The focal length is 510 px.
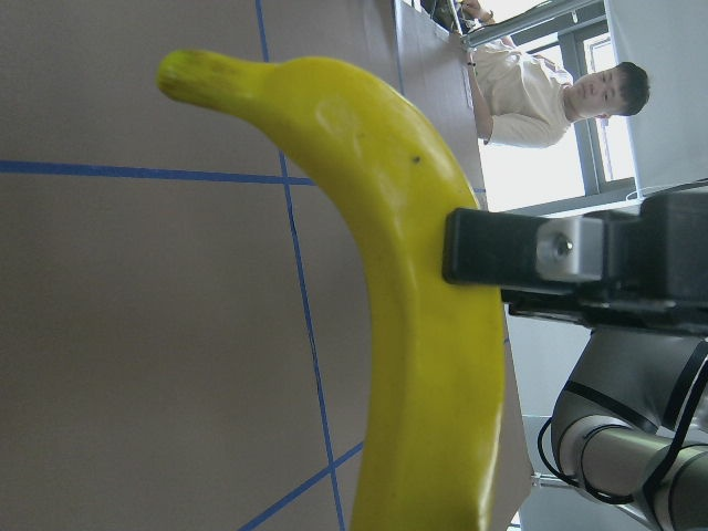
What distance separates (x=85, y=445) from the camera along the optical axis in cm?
44.1

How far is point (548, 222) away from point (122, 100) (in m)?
0.49

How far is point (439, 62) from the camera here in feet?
3.96

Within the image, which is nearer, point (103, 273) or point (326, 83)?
point (326, 83)

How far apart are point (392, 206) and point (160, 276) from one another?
42.5 centimetres

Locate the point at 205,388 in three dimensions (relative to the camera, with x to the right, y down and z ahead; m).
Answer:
(-0.159, 0.130, 0.550)

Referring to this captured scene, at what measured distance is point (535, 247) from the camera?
0.14 meters

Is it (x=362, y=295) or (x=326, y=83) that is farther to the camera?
(x=362, y=295)

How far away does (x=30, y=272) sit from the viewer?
1.386 feet

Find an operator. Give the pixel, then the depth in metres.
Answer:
[542,94], 2.033 metres

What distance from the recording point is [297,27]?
0.77 m

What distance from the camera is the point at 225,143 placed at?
619mm

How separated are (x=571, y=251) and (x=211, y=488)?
0.51 meters

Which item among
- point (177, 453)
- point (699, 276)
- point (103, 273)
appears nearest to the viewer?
point (699, 276)

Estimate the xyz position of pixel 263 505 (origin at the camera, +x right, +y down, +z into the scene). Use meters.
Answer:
(-0.105, 0.276, 0.596)

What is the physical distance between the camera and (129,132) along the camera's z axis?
1.689ft

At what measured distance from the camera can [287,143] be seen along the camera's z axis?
0.17 meters

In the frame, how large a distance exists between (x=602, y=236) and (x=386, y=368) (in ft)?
0.23
